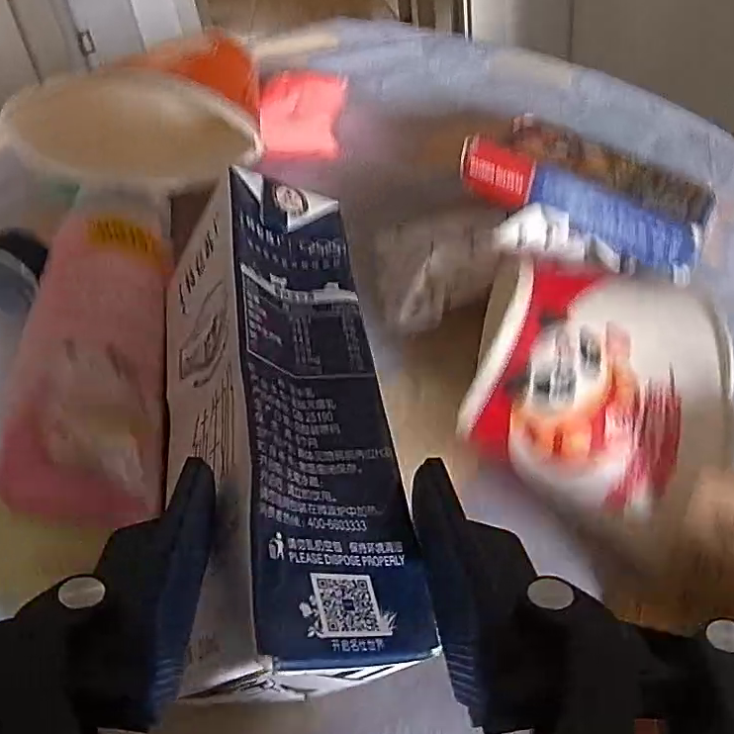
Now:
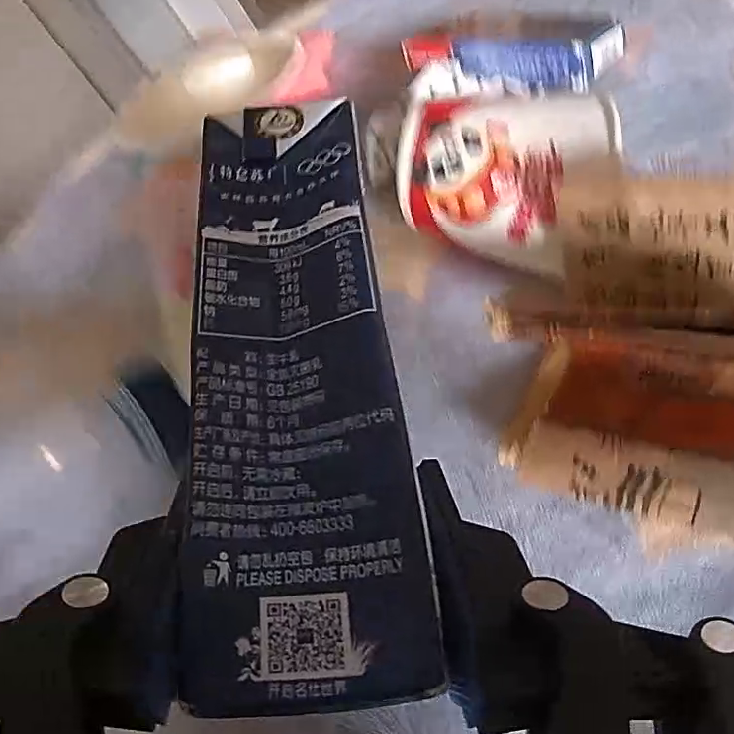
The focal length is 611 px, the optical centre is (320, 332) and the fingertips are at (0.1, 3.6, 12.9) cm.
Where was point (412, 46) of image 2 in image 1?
[476, 152]
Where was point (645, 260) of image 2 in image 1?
out of view
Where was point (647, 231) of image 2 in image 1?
out of view
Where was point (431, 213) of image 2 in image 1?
[508, 434]
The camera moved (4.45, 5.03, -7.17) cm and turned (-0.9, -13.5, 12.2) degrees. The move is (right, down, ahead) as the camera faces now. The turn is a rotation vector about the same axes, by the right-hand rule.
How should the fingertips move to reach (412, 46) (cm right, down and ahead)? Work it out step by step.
Match in image 1: (476, 152)
Lens distortion: significant, but it mostly cancels in the depth
With the camera's turn undone = (476, 152) rotated by (0.9, 13.5, -12.2) degrees = (594, 78)
Disparity in x = 594 - 412 = 182 px
Pixels from centre = 594 - 320 = 274 px
Depth = (focal length * move right - pixels from centre * move ahead) / disparity = (611 * 4.45 - 274 * (-7.17)) / 182 = (2718.95 - (-1964.58)) / 182 = 4683.53 / 182 = 25.7 cm
Right of the camera: about 4.2 cm
Down from the camera: about -13.1 cm
Offset = (right, down, depth) - fingertips = (4.2, -13.1, 25.7) - (0.1, 3.6, 12.9) = (4.1, -16.7, 12.8) cm
Between the fingers? no
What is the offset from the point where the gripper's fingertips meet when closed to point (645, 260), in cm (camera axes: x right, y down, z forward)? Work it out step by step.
Match in image 1: out of view, so can't triangulate
Depth: about 14.6 cm
Right of the camera: about 8.7 cm
Down from the camera: about -1.9 cm
Offset = (right, down, depth) - fingertips = (8.7, -1.9, 14.6) - (0.1, 3.6, 12.9) = (8.6, -5.5, 1.7) cm
Between the fingers? no
